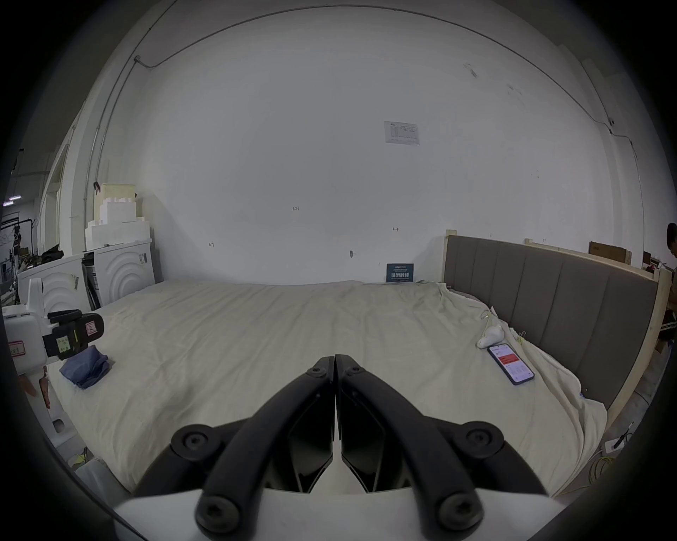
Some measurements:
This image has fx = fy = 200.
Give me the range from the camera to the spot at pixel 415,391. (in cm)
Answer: 35.9 centimetres or so.
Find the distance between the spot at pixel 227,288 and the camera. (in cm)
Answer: Depth: 105.9 centimetres.
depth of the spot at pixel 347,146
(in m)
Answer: 1.069 metres from the camera.
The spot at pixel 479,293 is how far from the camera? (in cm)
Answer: I'd say 72.9 centimetres.
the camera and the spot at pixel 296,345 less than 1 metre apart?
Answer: Yes.
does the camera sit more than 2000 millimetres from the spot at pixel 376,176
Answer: No.
